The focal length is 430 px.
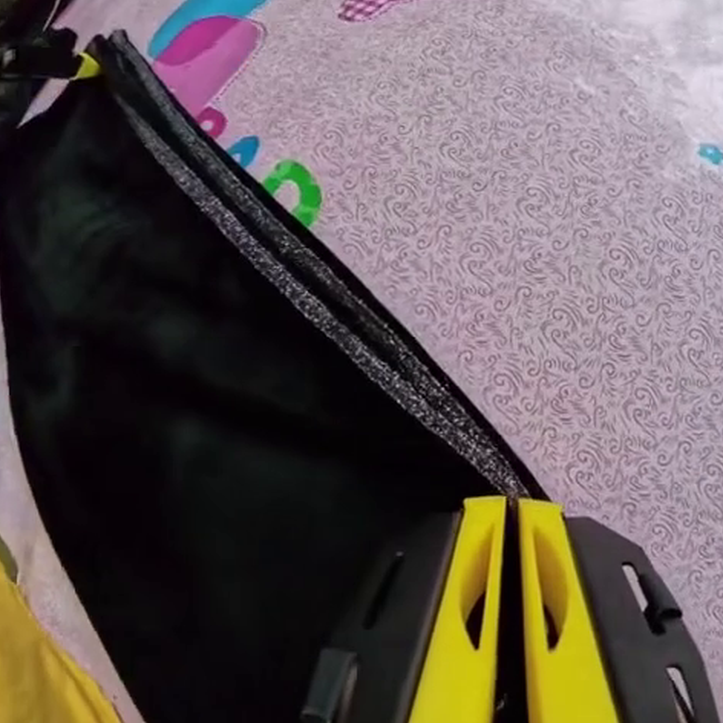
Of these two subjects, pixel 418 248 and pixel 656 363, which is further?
pixel 418 248

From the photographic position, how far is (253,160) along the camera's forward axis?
25.0cm

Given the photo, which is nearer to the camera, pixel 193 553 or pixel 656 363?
pixel 656 363

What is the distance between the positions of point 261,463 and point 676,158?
0.258 meters

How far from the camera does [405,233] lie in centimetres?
21.6

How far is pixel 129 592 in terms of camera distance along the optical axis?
0.226m

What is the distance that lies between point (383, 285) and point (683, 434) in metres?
0.159

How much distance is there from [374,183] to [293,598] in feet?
0.688

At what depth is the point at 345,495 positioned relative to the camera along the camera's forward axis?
19.1cm

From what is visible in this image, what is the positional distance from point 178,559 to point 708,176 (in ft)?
1.126

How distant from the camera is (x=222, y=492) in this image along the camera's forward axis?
211 mm

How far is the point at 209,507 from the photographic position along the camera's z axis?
212mm

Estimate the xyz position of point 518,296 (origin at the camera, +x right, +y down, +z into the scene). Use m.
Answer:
(0.070, -0.033, 0.194)

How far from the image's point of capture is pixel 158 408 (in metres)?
0.231

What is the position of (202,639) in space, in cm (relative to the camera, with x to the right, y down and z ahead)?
(-10.0, 14.2, 20.6)

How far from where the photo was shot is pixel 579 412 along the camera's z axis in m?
0.176

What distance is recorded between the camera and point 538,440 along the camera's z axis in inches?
7.05

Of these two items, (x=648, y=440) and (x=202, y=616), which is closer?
(x=648, y=440)

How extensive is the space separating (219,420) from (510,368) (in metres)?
0.143

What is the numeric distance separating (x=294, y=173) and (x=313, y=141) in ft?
0.073

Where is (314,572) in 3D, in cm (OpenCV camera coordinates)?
(-2.6, 9.6, 19.0)
